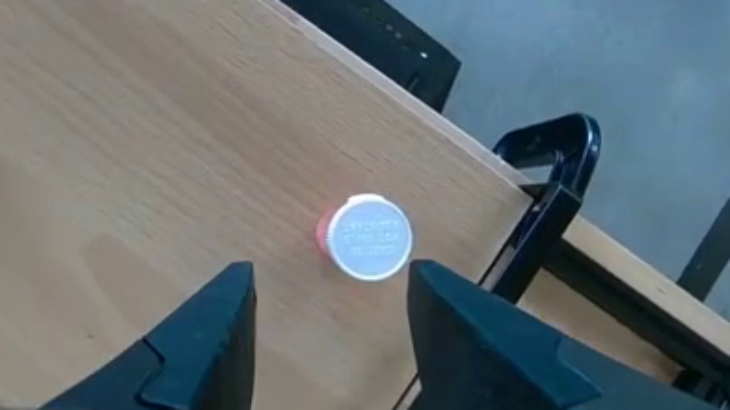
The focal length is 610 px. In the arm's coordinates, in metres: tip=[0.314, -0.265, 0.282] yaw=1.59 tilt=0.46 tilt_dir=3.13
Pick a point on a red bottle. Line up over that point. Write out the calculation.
Red bottle: pixel (369, 239)
Where the gripper would land: (303, 261)
Offset right in the image ≈ 0.018 m
Offset up in the image ≈ 0.009 m
Image right, in the arm's axes = (cos(yaw), sin(yaw)) = (cos(1.59), sin(1.59)) = (-0.019, 1.000)
Image up, in the arm's axes = (-sin(yaw), cos(yaw)) = (-1.000, -0.019)
Move = offset right · image right + offset up · image up = 0.018 · (-0.019, 1.000) + 0.009 · (-1.000, -0.019) = (-0.009, 0.018) m
New position = tip + move = (0.314, -0.265) + (-0.009, 0.018) = (0.305, -0.247) m
Length of the move = √((-0.009)² + 0.018²) = 0.02012 m
Lined up before moving (within 0.02 m)? 0.02012 ≥ 0.02, so no
